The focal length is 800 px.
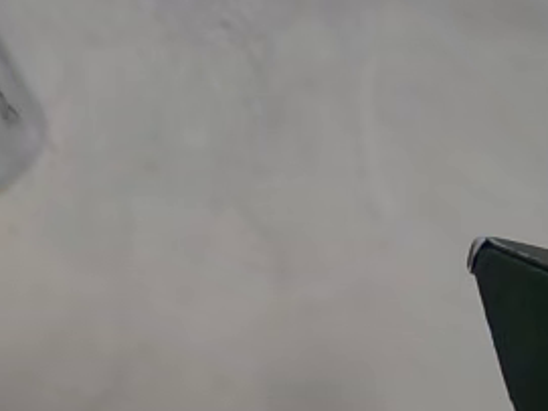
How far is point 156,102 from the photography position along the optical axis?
227mm

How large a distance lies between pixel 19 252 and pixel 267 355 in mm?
69

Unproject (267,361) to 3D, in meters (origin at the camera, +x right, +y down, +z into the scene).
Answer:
(-0.002, 0.034, 0.174)

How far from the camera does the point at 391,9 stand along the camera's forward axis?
24.8 centimetres

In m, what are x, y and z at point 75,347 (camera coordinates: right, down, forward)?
(-0.045, 0.032, 0.176)

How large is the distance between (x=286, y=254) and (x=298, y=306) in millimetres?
15

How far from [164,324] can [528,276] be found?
0.334ft

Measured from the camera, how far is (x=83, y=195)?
20.6 centimetres

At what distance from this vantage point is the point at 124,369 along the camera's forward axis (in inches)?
6.78

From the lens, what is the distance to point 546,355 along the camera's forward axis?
0.302ft

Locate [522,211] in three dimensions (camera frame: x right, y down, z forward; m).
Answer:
(0.057, 0.002, 0.199)

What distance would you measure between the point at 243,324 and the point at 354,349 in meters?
0.025

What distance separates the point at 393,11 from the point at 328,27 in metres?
0.020

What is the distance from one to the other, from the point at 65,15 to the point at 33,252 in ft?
0.307

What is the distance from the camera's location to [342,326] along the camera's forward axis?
0.179 metres

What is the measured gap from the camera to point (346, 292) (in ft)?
0.608

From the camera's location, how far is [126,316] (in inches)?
7.14

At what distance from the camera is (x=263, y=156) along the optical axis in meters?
0.212
